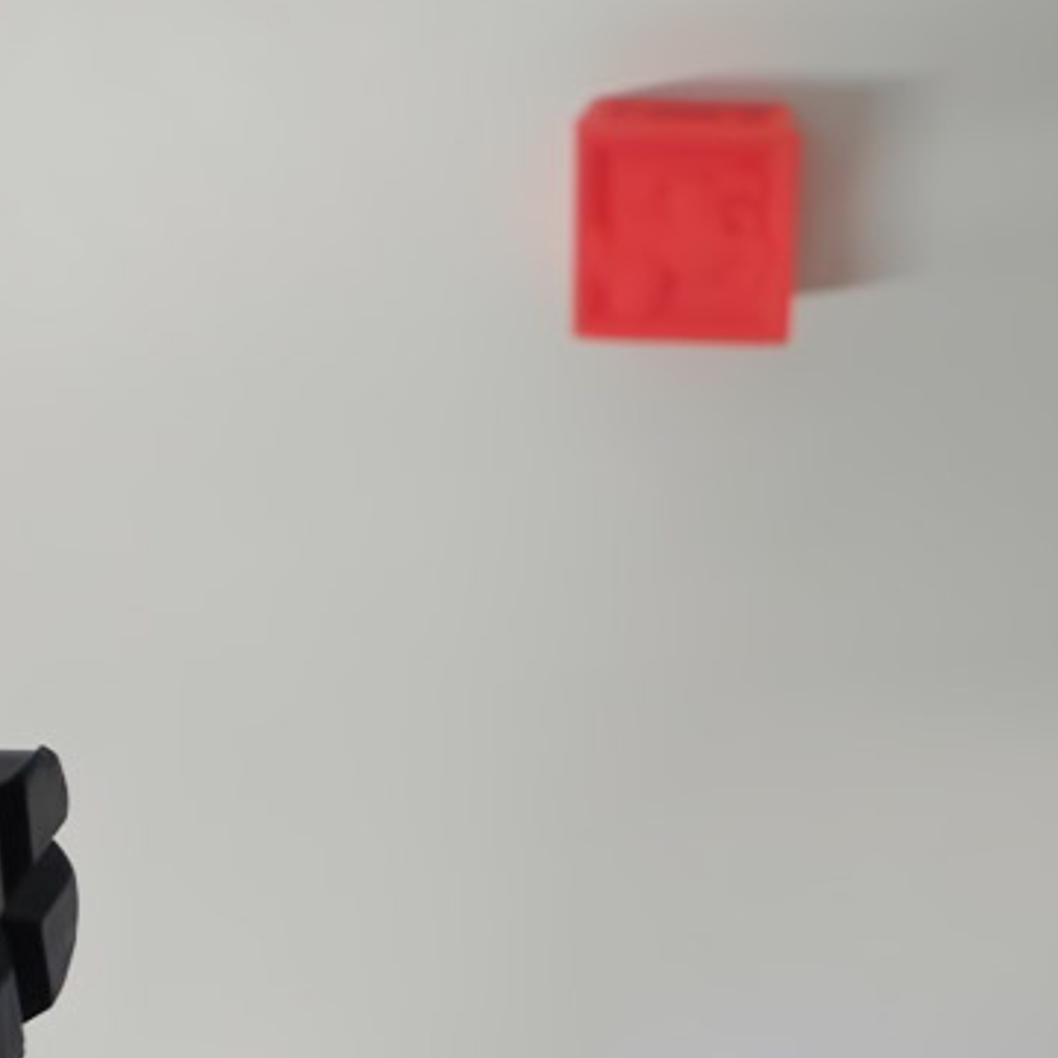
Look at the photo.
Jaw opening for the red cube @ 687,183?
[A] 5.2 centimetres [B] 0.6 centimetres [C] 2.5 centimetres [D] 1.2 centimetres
A
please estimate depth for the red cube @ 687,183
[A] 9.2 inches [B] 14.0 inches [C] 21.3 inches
B
